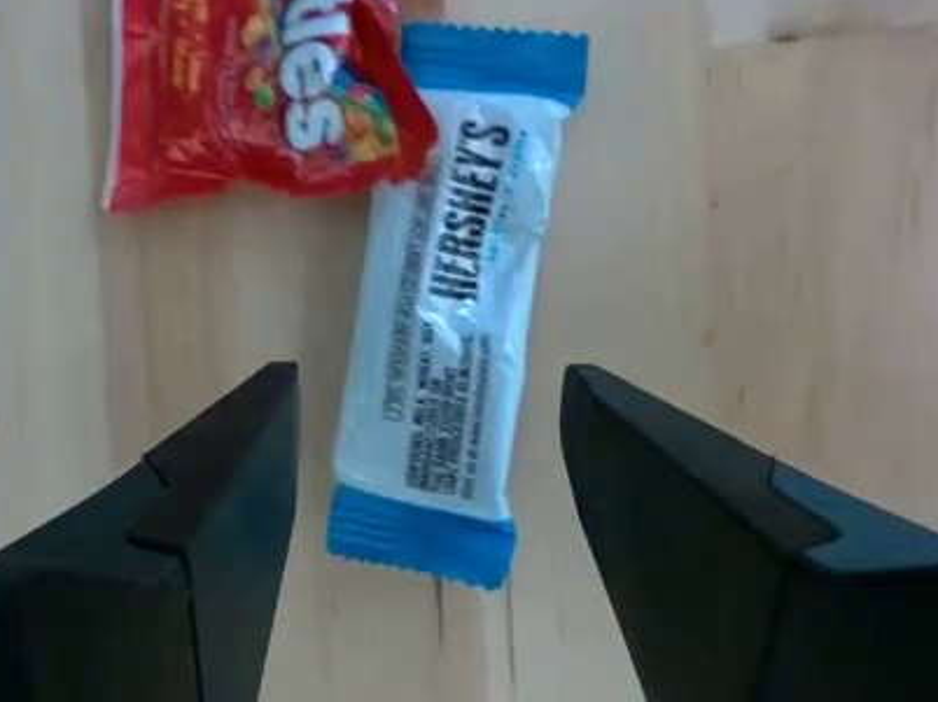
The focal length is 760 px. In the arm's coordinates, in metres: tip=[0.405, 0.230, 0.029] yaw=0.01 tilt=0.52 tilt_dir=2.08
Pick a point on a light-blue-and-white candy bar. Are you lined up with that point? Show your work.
Light-blue-and-white candy bar: at (451, 318)
Spot straight below the gripper: (471, 399)
Offset right in the picture ≈ -0.003 m
Offset up in the picture ≈ 0.013 m
Picture right, in the arm's axes = (cos(yaw), sin(yaw)) = (cos(0.01), sin(0.01)) = (1.000, 0.010)
Picture up, in the arm's axes = (-sin(yaw), cos(yaw)) = (-0.010, 1.000)
Move = offset right × picture right + offset up × picture up = -0.003 × (1.000, 0.010) + 0.013 × (-0.010, 1.000) = (-0.003, 0.013) m
Goal = tip + move = (0.405, 0.230) + (-0.003, 0.013) = (0.402, 0.243) m
Distance to move = √((-0.003)² + 0.013²) = 0.013 m
Lined up (within 0.02 m)? 0.013 < 0.02, so yes
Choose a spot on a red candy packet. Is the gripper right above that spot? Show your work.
Red candy packet: at (260, 33)
Spot straight below the gripper: (471, 399)
Offset right in the picture ≈ -0.036 m
Offset up in the picture ≈ 0.063 m
Picture right, in the arm's axes = (cos(yaw), sin(yaw)) = (cos(0.01), sin(0.01)) = (1.000, 0.010)
Picture up, in the arm's axes = (-sin(yaw), cos(yaw)) = (-0.010, 1.000)
Move = offset right × picture right + offset up × picture up = -0.036 × (1.000, 0.010) + 0.063 × (-0.010, 1.000) = (-0.037, 0.063) m
Goal = tip + move = (0.405, 0.230) + (-0.037, 0.063) = (0.368, 0.293) m
Distance to move = √((-0.037)² + 0.063²) = 0.073 m
Lined up (within 0.02 m)? 0.073 ≥ 0.02, so no
